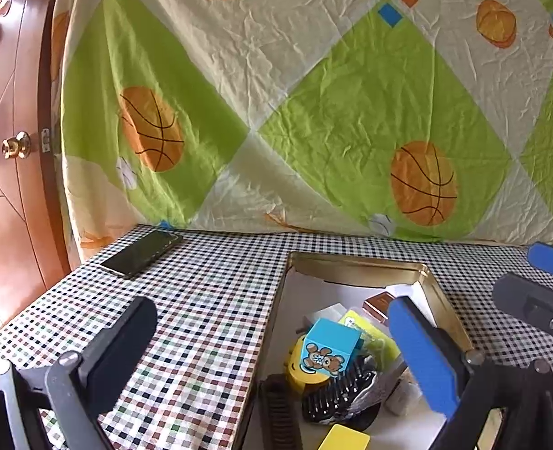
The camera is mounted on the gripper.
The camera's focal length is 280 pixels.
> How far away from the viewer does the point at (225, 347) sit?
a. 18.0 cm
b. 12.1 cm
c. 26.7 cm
c
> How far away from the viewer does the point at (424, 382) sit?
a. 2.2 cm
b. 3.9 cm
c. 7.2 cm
c
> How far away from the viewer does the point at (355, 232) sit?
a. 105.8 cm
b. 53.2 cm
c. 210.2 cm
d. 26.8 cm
b
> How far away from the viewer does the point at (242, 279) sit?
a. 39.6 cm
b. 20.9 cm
a
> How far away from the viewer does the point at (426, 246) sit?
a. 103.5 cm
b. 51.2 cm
b
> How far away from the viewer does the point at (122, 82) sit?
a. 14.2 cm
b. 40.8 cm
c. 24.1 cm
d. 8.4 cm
b
